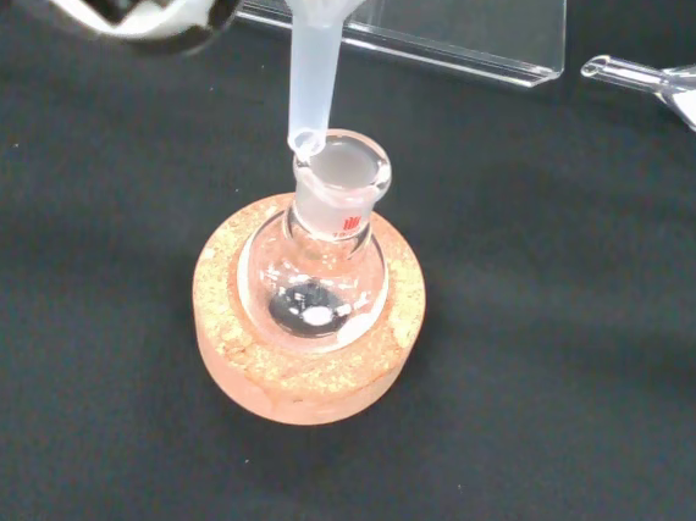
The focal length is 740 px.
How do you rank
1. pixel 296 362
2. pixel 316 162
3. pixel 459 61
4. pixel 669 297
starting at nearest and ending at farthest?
pixel 316 162
pixel 296 362
pixel 669 297
pixel 459 61

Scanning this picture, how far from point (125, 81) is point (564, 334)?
211 mm

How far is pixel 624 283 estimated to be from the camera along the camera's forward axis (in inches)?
12.06

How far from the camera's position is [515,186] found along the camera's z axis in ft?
1.067

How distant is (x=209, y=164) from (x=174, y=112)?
3.1 centimetres

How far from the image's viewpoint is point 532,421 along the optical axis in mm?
269

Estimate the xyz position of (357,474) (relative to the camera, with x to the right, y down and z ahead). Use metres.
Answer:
(0.003, 0.072, 0.250)

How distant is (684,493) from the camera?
264 mm

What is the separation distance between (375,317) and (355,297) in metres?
0.011

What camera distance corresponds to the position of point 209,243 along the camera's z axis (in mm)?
254

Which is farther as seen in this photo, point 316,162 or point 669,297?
point 669,297

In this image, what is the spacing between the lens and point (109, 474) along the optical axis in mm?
239

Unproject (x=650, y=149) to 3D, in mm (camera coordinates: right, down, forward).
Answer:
(141, -52, 348)

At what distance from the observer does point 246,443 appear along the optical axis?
0.250 meters

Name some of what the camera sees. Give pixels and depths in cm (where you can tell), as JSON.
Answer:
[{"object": "cork ring", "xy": [307, 358]}, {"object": "round-bottom flask", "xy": [319, 272], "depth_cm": 23.0}]

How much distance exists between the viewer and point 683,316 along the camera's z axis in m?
0.302

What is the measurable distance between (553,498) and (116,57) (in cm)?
25.2

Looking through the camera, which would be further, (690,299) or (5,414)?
(690,299)
